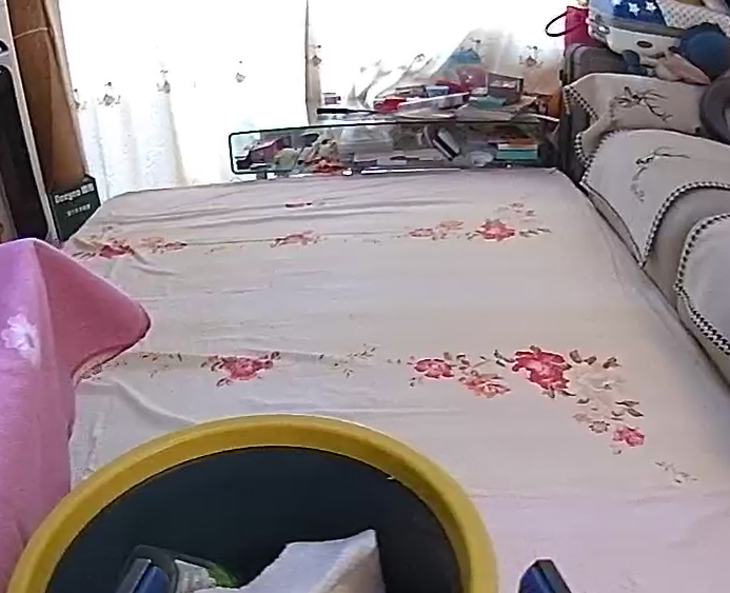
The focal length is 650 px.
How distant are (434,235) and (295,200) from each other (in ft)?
1.93

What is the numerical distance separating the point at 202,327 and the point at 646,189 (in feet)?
3.71

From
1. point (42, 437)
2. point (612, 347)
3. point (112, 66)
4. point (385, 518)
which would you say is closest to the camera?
point (385, 518)

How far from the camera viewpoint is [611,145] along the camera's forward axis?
181.2cm

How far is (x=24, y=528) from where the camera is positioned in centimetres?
30.6

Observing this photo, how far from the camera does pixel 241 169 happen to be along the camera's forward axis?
99.77 inches

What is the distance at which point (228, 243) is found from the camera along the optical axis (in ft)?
6.22

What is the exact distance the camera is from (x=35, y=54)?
2.39m

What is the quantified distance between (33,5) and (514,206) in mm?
2175

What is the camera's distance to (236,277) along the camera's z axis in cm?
167.4

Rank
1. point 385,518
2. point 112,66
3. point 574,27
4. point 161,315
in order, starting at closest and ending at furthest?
point 385,518
point 161,315
point 574,27
point 112,66

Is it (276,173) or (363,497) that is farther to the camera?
(276,173)

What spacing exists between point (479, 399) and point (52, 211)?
2.14m

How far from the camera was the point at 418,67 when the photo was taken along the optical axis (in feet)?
8.81

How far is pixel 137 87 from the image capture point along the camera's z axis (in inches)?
104.41

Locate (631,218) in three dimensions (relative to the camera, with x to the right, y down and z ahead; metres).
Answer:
(0.687, -0.221, 1.579)

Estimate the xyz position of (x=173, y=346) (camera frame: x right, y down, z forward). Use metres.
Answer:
(-0.421, 0.102, 1.382)

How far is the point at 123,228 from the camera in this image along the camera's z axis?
2140mm

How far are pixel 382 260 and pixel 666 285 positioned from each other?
723mm

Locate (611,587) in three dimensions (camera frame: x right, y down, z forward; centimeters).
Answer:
(33.2, 37.0, 74.7)

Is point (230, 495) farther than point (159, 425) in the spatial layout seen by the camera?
No

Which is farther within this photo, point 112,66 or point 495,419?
point 112,66

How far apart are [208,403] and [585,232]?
1214 mm
